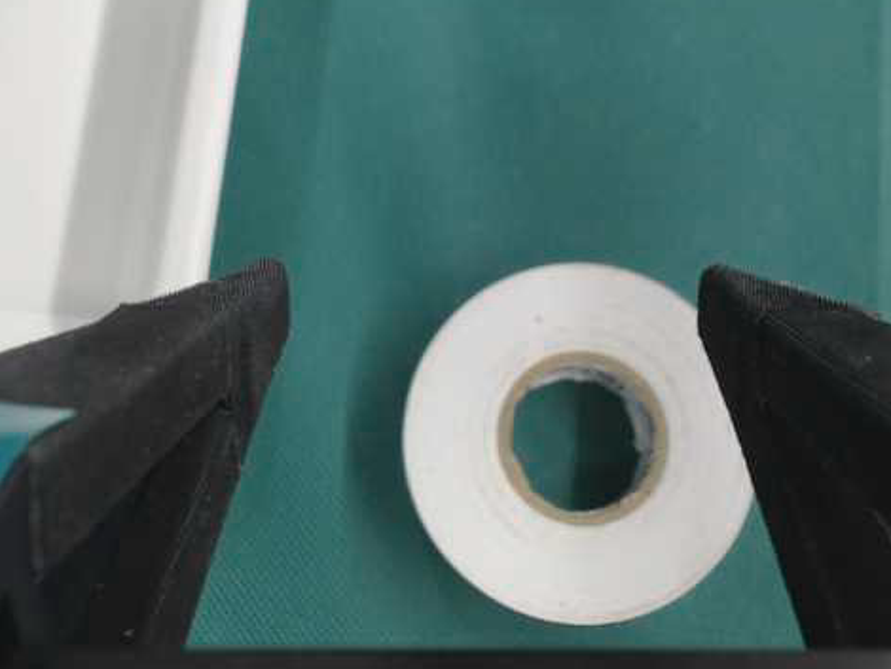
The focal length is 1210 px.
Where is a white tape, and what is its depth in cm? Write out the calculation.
Position in the image: (573, 321)
Opposite edges: (512, 277), (624, 618)
Size in the image = sqrt((624 - 512)^2 + (618 - 277)^2) = 359 px
Actual size: about 7.5 cm
Distance = focal length * actual size / size in the image = 1210 * 7.5 / 359 = 25.3 cm
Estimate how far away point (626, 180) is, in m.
0.293
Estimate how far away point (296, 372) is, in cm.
27.6
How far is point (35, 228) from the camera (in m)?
0.278
